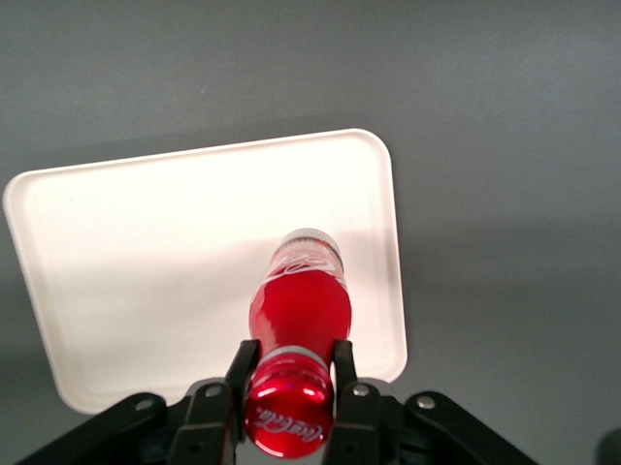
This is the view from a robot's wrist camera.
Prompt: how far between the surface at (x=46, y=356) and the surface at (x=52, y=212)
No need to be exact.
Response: About 16 cm apart.

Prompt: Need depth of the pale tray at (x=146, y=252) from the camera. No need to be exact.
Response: It's roughly 38 cm from the lens.

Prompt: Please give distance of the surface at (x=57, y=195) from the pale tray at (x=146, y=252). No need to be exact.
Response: approx 10 cm

